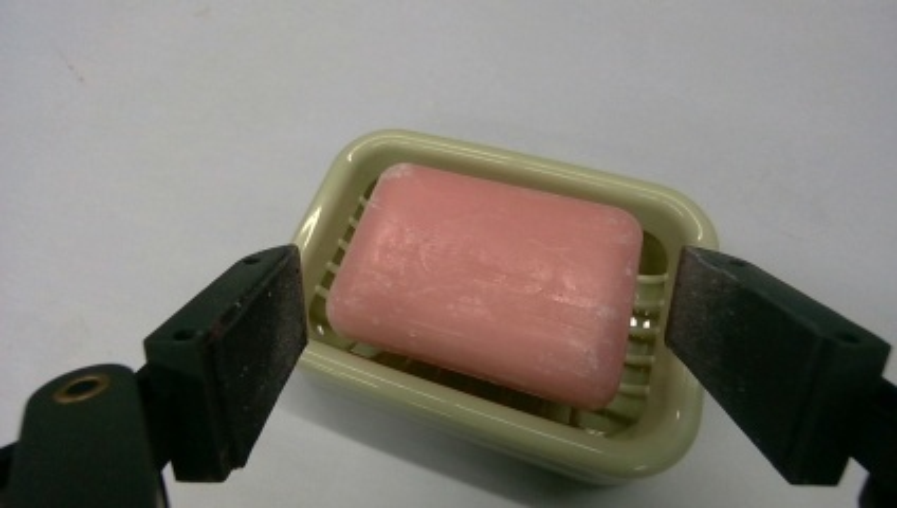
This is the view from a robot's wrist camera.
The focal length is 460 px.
[request] What's the minimum gripper opening that fits around the pink soap bar? A rough figure will do.
[reply] 52 mm
[request] length the pink soap bar please
A rough figure will do.
[reply] 74 mm
[request] How far off is the pink soap bar at column 483, row 284 from the soap dish at column 612, row 445? A rough figure will do.
[reply] 49 mm
[request] What distance is the soap dish from the camera at? A rough figure will do.
[reply] 109 mm
